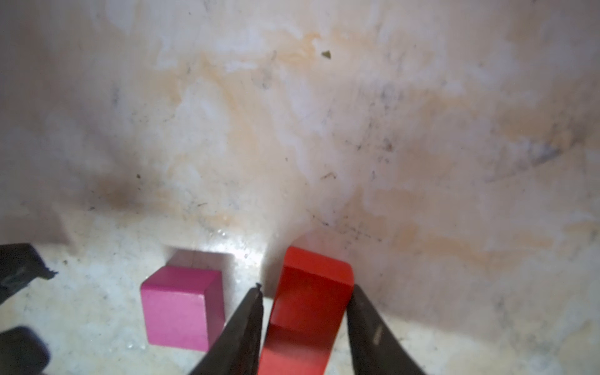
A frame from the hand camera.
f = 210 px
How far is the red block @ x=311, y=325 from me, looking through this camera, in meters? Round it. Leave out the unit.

0.09

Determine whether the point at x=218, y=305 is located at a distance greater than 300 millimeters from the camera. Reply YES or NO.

NO

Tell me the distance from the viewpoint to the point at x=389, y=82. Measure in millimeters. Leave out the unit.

80

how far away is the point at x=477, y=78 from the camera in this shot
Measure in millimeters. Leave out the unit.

77

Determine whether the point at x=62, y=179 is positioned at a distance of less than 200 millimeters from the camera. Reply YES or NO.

YES

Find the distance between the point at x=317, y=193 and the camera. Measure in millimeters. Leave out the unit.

92

